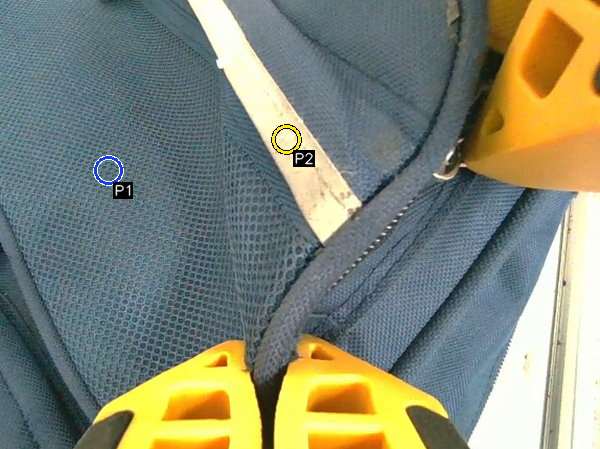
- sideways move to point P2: right: 0.3 cm
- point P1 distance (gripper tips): 9.2 cm
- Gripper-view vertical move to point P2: up
